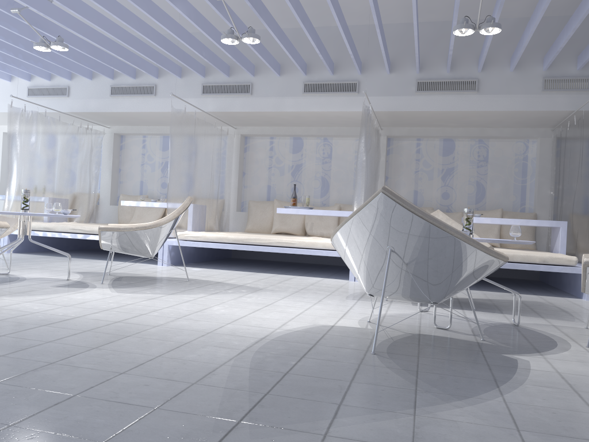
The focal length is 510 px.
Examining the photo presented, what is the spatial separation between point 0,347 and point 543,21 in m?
6.17

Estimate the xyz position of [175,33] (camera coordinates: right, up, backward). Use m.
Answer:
(-1.24, 1.95, -5.32)

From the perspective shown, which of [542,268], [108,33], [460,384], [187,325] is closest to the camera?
[460,384]

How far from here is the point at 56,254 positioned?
667 centimetres

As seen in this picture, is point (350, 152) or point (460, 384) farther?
point (350, 152)

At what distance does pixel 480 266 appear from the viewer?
238cm

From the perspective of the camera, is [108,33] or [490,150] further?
[490,150]

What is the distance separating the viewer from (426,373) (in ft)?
6.62

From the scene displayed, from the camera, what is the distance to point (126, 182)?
848 cm

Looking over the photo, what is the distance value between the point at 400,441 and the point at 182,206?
132 inches

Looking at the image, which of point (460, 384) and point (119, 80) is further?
point (119, 80)

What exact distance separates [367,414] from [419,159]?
6141 millimetres

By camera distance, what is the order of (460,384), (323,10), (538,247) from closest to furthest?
(460,384)
(323,10)
(538,247)

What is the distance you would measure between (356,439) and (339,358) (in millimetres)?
818

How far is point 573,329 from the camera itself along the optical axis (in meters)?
3.17

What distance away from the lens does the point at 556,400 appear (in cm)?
176

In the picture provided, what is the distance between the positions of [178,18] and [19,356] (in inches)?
215

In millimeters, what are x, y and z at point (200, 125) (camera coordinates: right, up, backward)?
(-1216, 1231, -6597)

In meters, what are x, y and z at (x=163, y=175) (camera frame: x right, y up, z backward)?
(-2.14, 0.74, -8.31)

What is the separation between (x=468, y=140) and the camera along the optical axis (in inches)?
281

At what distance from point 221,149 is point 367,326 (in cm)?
489

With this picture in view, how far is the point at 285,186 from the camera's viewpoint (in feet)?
25.6

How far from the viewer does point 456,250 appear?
91.0 inches
